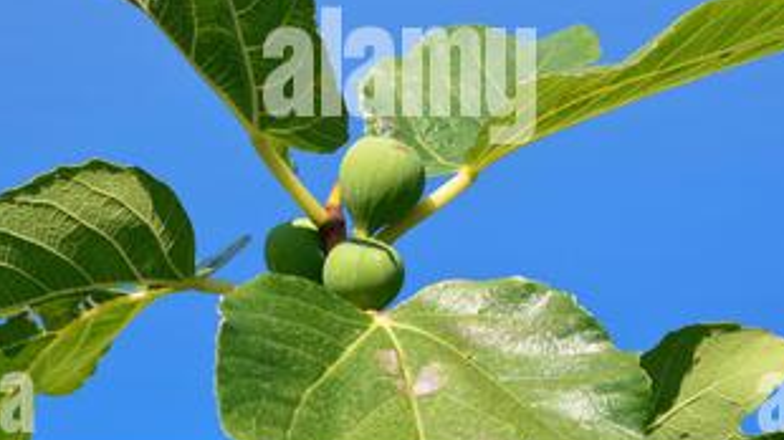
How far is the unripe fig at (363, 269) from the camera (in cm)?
101.9
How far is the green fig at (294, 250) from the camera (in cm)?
104.6
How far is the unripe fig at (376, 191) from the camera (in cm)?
105.6
